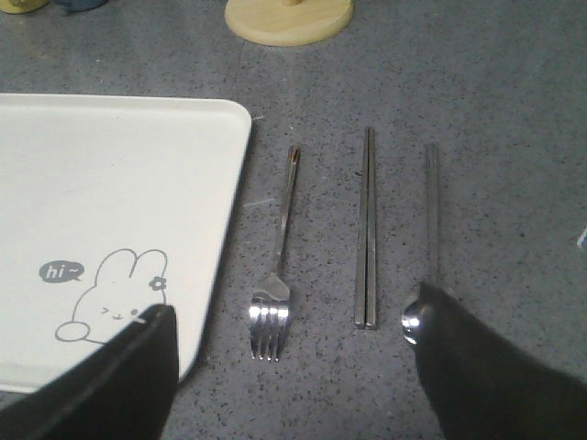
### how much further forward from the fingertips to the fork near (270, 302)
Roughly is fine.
For the fingertips to be even with the fork near (270, 302), the arm must advance 15 centimetres.

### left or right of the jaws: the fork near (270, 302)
Relative to the gripper, the fork near (270, 302) is on the left.

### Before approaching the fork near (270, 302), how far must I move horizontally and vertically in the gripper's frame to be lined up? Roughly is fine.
To line the gripper up with the fork near (270, 302) in its own frame, it should move 2 centimetres to the left and 9 centimetres down.

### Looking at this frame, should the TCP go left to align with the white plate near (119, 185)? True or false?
True.

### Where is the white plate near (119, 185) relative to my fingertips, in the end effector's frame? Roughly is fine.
Using the gripper's own axes, the move from the fingertips to the white plate near (119, 185) is 14 centimetres to the left, 4 centimetres down and 25 centimetres forward.

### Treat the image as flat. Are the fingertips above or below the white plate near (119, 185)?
In the image, the fingertips are below the white plate near (119, 185).

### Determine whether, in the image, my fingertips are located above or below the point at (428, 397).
In the image, the fingertips are above the point at (428, 397).

